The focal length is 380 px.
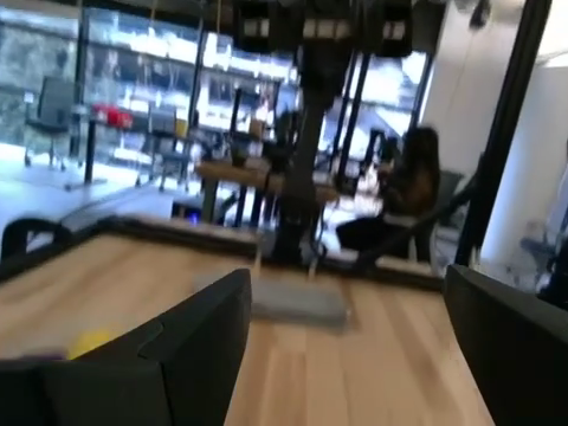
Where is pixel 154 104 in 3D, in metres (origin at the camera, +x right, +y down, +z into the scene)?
(-1.353, -1.138, 4.135)

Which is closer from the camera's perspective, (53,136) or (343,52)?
(343,52)

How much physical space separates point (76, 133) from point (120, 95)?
24.17 inches

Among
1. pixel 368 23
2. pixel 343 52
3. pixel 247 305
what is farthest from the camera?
pixel 343 52

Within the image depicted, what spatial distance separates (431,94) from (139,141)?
10.733 ft

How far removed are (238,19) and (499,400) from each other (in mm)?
411

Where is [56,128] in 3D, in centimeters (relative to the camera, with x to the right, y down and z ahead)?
(-237.9, -88.6, 417.9)

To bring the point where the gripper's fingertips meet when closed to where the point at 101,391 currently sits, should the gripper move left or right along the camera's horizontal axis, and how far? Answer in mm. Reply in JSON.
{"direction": "left", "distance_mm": 39}

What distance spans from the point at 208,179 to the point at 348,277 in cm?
143.9

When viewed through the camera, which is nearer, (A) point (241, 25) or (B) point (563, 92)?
(A) point (241, 25)

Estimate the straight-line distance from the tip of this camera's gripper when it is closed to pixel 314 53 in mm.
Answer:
361

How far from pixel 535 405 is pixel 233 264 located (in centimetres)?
69.1

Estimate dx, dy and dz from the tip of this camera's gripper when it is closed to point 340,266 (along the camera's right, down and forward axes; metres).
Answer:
(0.097, 0.090, 0.667)

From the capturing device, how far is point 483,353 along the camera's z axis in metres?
0.083

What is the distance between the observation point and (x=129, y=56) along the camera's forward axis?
409.7 cm

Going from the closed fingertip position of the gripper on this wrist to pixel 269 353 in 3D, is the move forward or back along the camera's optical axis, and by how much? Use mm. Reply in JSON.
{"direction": "forward", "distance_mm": 359}

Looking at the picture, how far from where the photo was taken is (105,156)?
417.8 cm

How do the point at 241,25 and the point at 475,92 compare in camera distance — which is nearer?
the point at 241,25

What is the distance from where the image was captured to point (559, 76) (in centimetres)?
394.7

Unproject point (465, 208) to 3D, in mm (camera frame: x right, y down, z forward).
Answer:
(373, -8, 759)

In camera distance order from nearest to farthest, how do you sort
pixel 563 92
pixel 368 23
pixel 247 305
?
1. pixel 247 305
2. pixel 368 23
3. pixel 563 92

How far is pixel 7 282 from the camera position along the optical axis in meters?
0.529

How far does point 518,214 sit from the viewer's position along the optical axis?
4.177 meters

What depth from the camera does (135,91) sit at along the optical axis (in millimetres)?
4123

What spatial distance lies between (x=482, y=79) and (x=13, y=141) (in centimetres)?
515.6

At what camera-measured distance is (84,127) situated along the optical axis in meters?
4.124

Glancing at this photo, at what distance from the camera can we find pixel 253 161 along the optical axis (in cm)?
225.6
